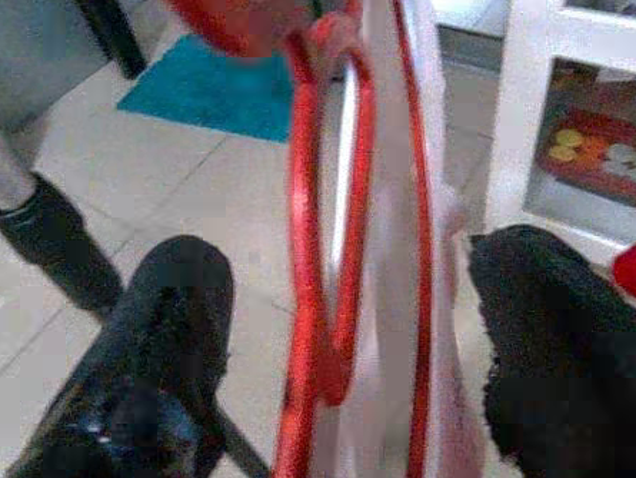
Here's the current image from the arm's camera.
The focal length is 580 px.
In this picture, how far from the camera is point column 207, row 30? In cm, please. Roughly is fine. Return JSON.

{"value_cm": 6}

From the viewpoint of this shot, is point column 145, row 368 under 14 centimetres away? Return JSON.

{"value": true}

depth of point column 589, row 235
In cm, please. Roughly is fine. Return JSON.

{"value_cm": 89}

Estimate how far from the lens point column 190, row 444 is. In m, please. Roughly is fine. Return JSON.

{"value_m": 0.07}

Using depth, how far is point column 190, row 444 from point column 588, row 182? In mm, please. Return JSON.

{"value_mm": 969}

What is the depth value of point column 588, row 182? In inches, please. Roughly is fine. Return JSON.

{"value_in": 36}

